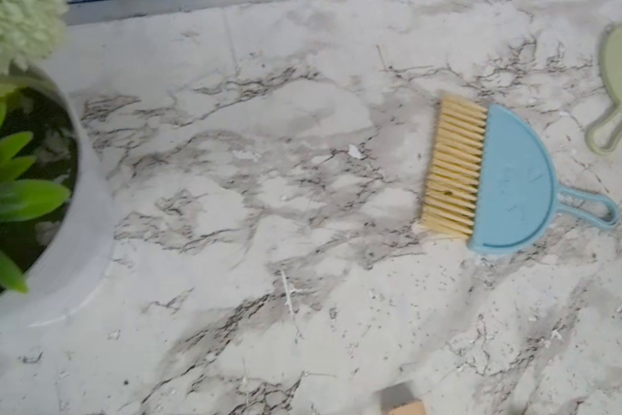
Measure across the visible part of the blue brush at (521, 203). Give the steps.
Physical size ~ 10.0 cm
Edges: (512, 251), (536, 133)
Size in pixels = sqrt((536 - 512)**2 + (251 - 133)**2) = 120 px
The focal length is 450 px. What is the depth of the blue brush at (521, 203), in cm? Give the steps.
Depth = focal length * physical size / size in pixels = 450 * 10.0 / 120 = 37.5 cm
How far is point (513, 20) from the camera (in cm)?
42.1
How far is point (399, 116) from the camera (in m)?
0.37
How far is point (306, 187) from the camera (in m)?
0.34
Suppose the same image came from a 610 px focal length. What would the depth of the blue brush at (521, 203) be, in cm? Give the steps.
Depth = focal length * physical size / size in pixels = 610 * 10.0 / 120 = 50.8 cm
